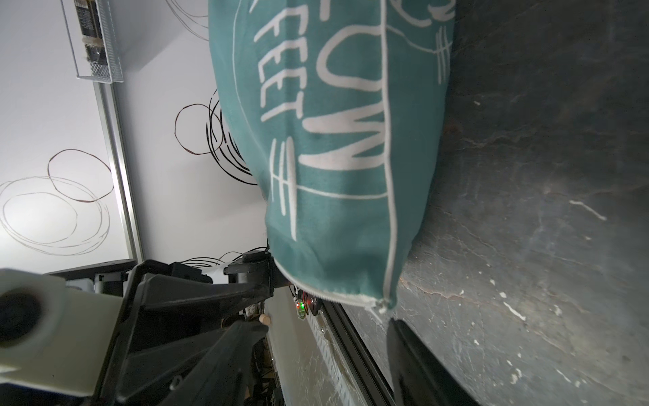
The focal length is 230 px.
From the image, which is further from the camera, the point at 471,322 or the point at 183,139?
the point at 183,139

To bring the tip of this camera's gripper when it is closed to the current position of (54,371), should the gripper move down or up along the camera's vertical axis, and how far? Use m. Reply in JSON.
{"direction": "down", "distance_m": 0.027}

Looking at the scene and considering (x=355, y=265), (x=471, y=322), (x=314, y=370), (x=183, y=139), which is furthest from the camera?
(x=183, y=139)

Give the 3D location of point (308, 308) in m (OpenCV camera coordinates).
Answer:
(-0.021, 0.203, 0.466)

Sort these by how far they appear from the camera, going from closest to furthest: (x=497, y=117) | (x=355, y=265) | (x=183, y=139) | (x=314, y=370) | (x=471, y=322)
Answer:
(x=355, y=265) < (x=497, y=117) < (x=471, y=322) < (x=314, y=370) < (x=183, y=139)

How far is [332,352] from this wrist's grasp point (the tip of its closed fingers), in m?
0.349

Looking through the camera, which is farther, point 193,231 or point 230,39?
point 193,231

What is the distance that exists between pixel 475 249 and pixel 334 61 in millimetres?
164

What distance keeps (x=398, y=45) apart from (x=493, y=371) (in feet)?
0.709

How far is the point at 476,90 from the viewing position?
17.0 centimetres

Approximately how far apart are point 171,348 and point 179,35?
0.615m

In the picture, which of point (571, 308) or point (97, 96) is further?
point (97, 96)

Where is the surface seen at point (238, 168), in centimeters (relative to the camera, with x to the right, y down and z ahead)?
(-23.7, -9.2, 67.0)

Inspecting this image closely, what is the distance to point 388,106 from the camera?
4.08 inches

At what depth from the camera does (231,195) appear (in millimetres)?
693

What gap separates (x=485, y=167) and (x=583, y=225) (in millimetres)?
59

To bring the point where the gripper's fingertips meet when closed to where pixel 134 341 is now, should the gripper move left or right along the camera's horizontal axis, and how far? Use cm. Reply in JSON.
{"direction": "left", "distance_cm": 10.5}

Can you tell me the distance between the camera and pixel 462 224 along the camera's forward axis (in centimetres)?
18.4

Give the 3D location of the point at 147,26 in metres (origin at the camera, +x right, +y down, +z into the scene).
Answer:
(-0.367, -0.350, 0.485)

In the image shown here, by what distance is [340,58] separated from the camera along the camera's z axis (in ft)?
0.347

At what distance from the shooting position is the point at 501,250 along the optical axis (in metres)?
0.160

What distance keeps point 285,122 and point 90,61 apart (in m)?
0.532

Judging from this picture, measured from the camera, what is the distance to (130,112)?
0.528 metres

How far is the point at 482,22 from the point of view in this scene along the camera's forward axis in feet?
0.542

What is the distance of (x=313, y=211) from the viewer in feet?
0.343

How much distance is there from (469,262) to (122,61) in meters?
0.708

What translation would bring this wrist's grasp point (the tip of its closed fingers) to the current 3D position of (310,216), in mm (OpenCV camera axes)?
(-4, -45, 10)
